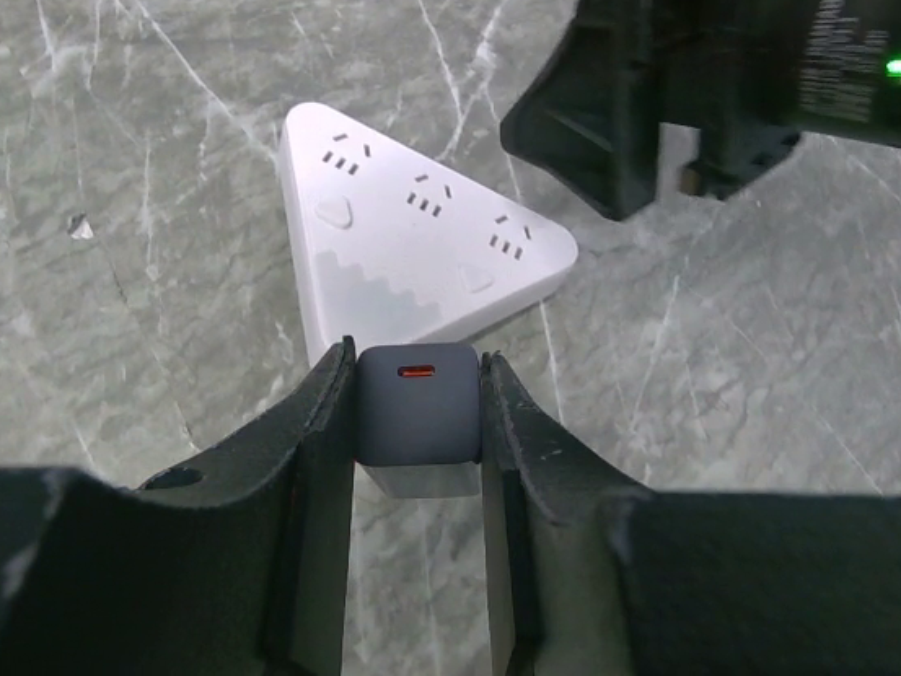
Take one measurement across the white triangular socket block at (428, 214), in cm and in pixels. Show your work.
True size ≈ 10.5 cm
Edge pixels: (291, 235), (513, 202)
Size in pixels = sqrt((513 - 291)^2 + (235 - 202)^2) = 224 px
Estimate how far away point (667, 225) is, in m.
0.362
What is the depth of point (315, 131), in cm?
29.0
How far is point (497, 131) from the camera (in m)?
0.356
